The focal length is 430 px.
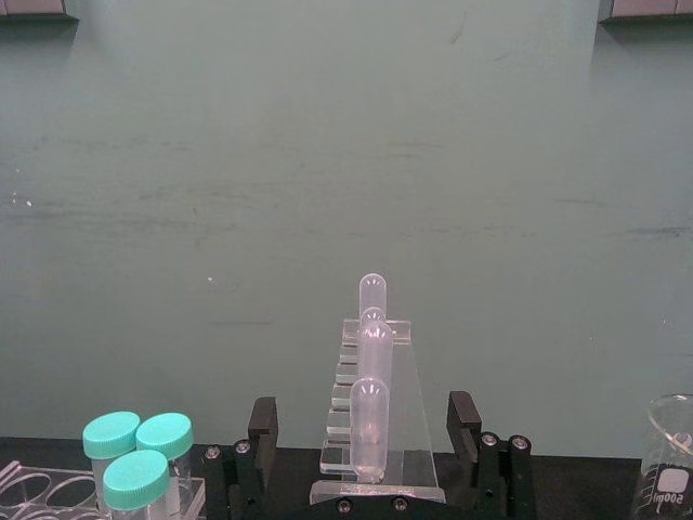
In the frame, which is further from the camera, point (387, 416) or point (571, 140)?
point (571, 140)

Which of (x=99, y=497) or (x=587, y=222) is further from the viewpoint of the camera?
(x=587, y=222)

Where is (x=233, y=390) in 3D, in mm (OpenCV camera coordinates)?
(-219, 255, 838)

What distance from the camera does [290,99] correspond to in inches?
26.47

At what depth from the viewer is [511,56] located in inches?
25.15

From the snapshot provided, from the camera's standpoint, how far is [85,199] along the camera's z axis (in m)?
0.744

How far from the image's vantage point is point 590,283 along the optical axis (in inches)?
28.01

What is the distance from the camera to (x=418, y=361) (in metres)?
0.791

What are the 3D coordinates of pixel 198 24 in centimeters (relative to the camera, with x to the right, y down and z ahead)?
(-22.5, -36.6, 65.2)

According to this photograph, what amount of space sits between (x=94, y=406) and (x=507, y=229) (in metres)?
0.868

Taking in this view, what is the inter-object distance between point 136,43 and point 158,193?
0.236m

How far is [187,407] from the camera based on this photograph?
0.856 m

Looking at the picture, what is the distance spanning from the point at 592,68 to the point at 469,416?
2.248ft

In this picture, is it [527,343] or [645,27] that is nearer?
[645,27]

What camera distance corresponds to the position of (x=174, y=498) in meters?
0.266

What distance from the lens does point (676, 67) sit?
62.9 cm

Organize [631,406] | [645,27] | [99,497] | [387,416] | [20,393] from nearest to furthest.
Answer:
[387,416] < [99,497] < [645,27] < [631,406] < [20,393]

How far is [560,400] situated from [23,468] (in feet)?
2.630

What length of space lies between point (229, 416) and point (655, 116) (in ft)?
2.996

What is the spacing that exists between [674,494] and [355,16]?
0.675 meters

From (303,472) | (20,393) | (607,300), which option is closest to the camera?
(303,472)

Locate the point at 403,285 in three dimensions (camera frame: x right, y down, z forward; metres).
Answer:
(0.102, 0.042, 0.746)

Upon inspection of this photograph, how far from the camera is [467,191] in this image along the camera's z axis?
68.8 cm
